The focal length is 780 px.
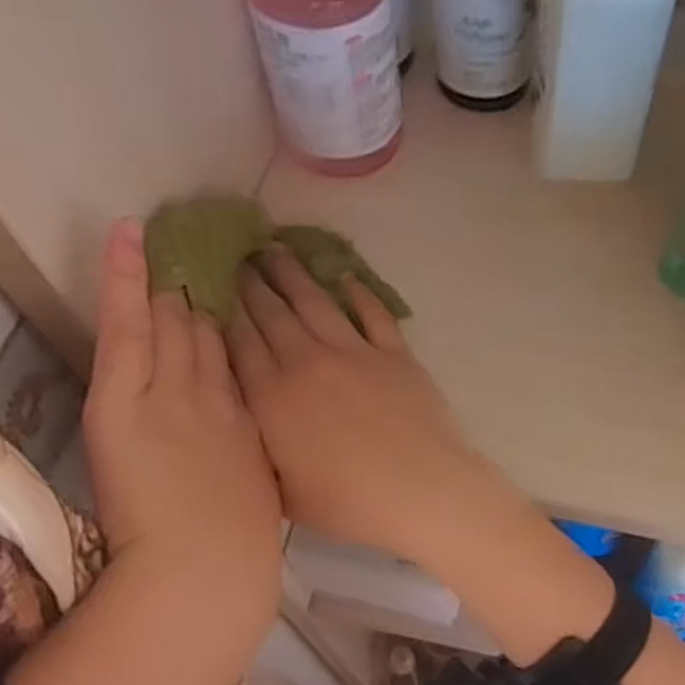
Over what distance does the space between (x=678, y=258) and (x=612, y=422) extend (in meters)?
0.089

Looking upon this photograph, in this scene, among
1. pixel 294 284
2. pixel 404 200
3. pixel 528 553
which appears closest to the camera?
pixel 528 553

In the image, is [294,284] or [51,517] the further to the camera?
[294,284]

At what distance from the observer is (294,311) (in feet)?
1.308

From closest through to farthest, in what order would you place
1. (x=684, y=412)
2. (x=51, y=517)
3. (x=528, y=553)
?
(x=51, y=517) < (x=528, y=553) < (x=684, y=412)

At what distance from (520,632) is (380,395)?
0.385 feet

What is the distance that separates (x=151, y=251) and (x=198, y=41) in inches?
4.34

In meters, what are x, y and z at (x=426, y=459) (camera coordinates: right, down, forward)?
(0.036, 0.049, 0.324)

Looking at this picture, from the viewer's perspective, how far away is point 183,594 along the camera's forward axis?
267 millimetres

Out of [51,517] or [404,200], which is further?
[404,200]

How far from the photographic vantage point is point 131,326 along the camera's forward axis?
314 millimetres

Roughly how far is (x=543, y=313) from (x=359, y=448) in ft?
0.508

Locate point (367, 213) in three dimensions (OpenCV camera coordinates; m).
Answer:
(0.019, -0.067, 0.479)

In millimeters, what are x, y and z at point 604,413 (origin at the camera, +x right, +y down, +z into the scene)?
(132, 35, 381)

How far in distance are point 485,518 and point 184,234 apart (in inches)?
6.87

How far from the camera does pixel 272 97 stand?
459 millimetres

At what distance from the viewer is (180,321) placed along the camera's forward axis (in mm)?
349

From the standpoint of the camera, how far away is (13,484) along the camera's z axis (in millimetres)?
220

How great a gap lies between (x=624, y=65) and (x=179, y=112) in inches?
7.86

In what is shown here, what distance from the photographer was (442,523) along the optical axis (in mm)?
312

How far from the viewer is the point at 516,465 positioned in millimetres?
385

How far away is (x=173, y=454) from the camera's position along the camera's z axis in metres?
0.292

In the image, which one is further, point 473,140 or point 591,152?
point 473,140
